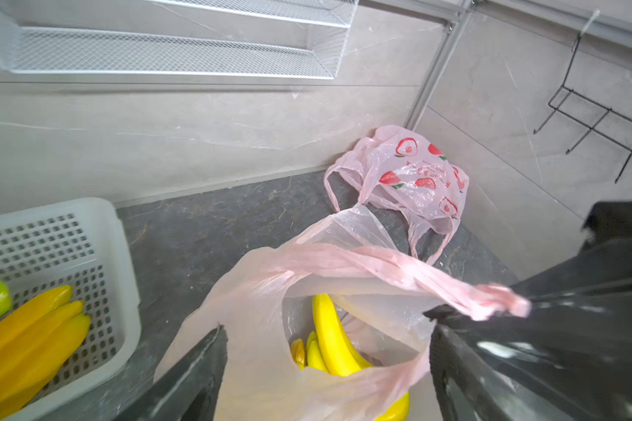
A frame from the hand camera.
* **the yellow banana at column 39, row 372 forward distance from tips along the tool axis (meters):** 0.106
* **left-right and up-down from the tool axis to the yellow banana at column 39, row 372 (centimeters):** left by 32.7 / down by 19.7
